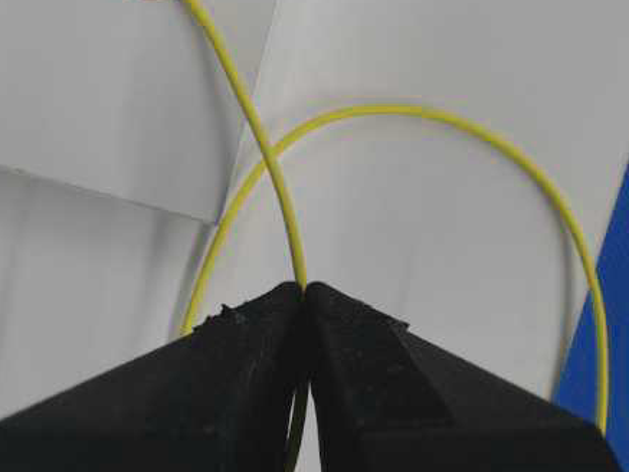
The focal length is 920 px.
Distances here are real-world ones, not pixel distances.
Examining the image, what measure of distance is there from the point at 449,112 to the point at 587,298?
57 millimetres

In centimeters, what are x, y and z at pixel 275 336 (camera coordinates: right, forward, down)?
(-0.5, 12.4, 1.4)

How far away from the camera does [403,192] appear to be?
0.220 m

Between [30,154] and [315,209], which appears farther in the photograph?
[315,209]

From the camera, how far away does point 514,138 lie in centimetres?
22.1

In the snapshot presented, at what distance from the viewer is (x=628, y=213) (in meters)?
0.228

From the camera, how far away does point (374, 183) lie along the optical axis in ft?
0.718

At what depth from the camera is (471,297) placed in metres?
0.224

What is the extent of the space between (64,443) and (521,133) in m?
0.168

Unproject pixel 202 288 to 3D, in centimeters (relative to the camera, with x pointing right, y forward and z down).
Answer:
(-2.6, 20.8, 1.2)

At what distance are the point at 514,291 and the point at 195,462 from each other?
0.165m

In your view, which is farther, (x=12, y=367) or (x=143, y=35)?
(x=12, y=367)

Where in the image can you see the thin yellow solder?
(265, 150)

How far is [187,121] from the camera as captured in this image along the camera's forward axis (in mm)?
192

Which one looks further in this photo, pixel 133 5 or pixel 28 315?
pixel 28 315

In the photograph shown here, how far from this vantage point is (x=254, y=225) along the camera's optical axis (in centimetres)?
21.7

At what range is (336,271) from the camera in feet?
0.723
